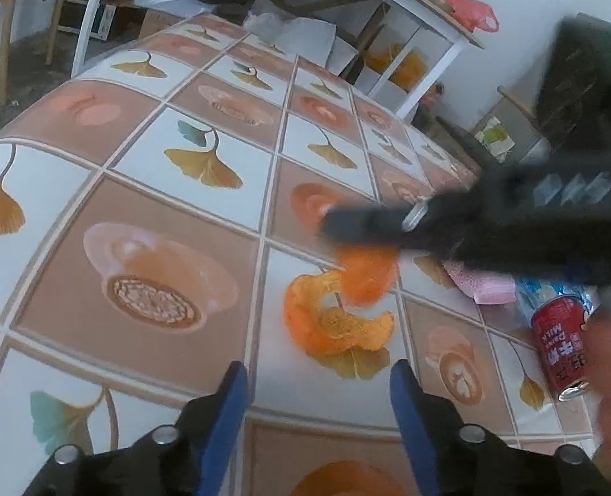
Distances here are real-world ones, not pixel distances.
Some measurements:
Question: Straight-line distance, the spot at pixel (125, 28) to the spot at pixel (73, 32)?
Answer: 10.9 inches

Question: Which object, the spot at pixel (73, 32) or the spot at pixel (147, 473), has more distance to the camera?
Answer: the spot at pixel (73, 32)

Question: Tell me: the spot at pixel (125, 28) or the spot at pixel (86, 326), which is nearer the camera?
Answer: the spot at pixel (86, 326)

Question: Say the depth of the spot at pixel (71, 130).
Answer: 6.5 inches

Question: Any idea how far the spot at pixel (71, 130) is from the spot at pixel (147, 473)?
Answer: 7.5 inches

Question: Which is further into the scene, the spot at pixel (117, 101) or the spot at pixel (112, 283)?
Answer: the spot at pixel (117, 101)

